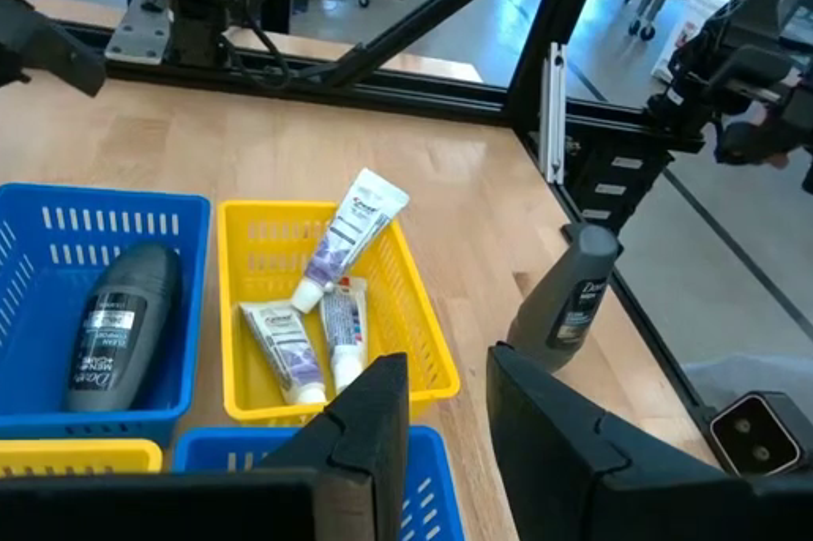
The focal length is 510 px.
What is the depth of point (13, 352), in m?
0.272
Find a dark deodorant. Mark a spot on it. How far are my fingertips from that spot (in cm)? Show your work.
Where the fingertips would meet: pixel (444, 364), depth ≈ 11.0 cm
Dark deodorant: pixel (117, 327), depth ≈ 25.8 cm
Ahead = object depth - fingertip depth = 25.8 - 11.0 = 14.8 cm
Right of the fingertips ≈ -15.2 cm
Down from the fingertips ≈ 0.7 cm
Total distance = sqrt(ahead^2 + right^2 + down^2) = sqrt(14.8^2 + (-15.2)^2 + 0.7^2) = 21.2 cm
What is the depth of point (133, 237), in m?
0.316
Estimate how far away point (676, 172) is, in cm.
263.4
